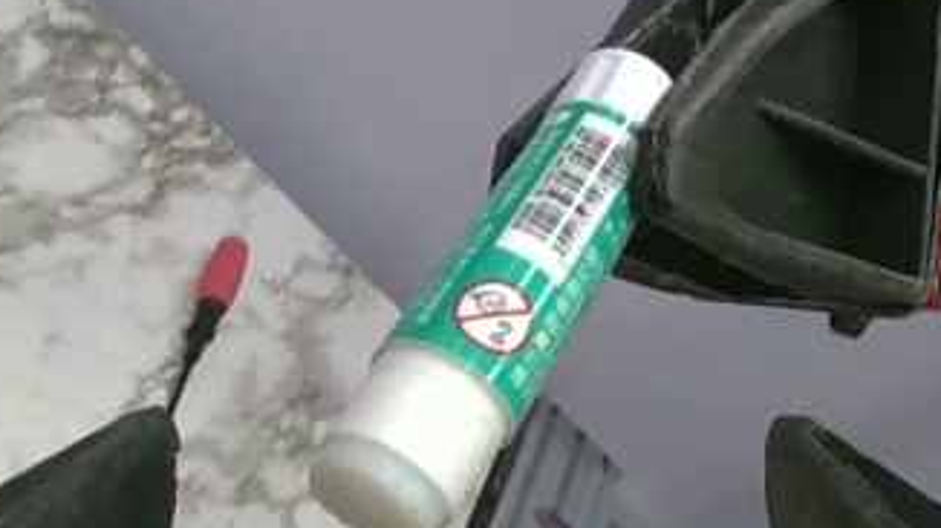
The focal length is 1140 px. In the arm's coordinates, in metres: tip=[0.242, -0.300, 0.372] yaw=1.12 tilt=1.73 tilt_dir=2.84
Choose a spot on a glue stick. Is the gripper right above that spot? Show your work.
Glue stick: pixel (463, 367)
Where the gripper would land: (469, 439)
Gap right in the picture ≈ -0.013 m
Gap up in the picture ≈ -0.008 m (measured in the arm's xy plane; from this camera angle, the point appears above the landing spot)
Picture right, in the arm's axes = (cos(yaw), sin(yaw)) = (cos(1.12), sin(1.12)) = (0.436, 0.900)
Picture up, in the arm's axes = (-sin(yaw), cos(yaw)) = (-0.900, 0.436)
Move = gap right × picture right + gap up × picture up = -0.013 × (0.436, 0.900) + (-0.008) × (-0.900, 0.436) = (0.002, -0.015) m
Goal = tip + move = (0.242, -0.300) + (0.002, -0.015) = (0.244, -0.315) m
Length of the move = √(0.002² + (-0.015)²) = 0.015 m
Lined up (within 0.02 m)? 0.015 < 0.02, so yes
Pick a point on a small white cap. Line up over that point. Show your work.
Small white cap: pixel (425, 428)
Where the gripper would land: (469, 439)
Gap right in the picture ≈ -0.015 m
Gap up in the picture ≈ -0.016 m
Picture right, in the arm's axes = (cos(yaw), sin(yaw)) = (cos(1.12), sin(1.12)) = (0.436, 0.900)
Picture up, in the arm's axes = (-sin(yaw), cos(yaw)) = (-0.900, 0.436)
Move = gap right × picture right + gap up × picture up = -0.015 × (0.436, 0.900) + (-0.016) × (-0.900, 0.436) = (0.008, -0.020) m
Goal = tip + move = (0.242, -0.300) + (0.008, -0.020) = (0.250, -0.320) m
Length of the move = √(0.008² + (-0.020)²) = 0.022 m
Already lined up (within 0.02 m)? 0.022 ≥ 0.02, so no
